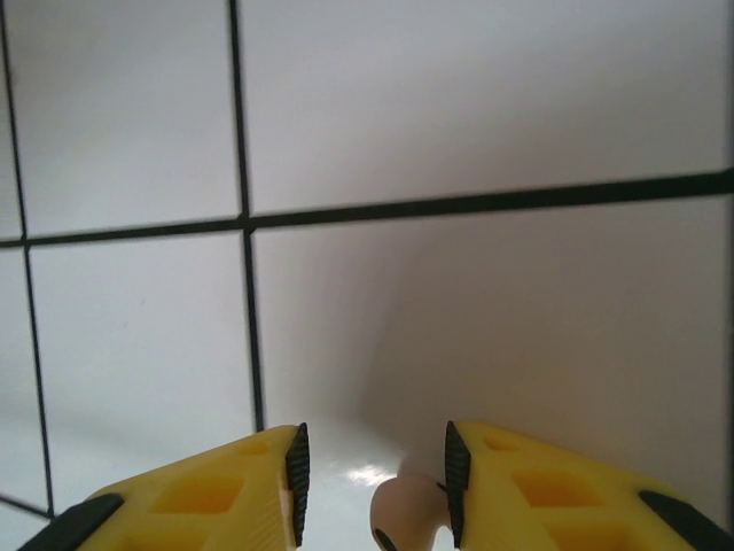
If I'm looking through this camera, how far away is the point at [626, 53]?
Options: 31 millimeters | 76 millimeters | 48 millimeters
76 millimeters
Is the point at [587, 349] more distant from the camera than 40 millimeters?
Options: No | Yes
Yes
Compare the depth of the point at [59, 144] and the point at [498, 278]. Which is farther?
Options: the point at [59, 144] | the point at [498, 278]
the point at [59, 144]
The point at [296, 178] is further than the point at [670, 279] by how much?
Options: 51 millimeters | 19 millimeters | 31 millimeters
31 millimeters
Please verify whether the lens is less than 300 millimeters from the point at [317, 293].
Options: No | Yes
Yes
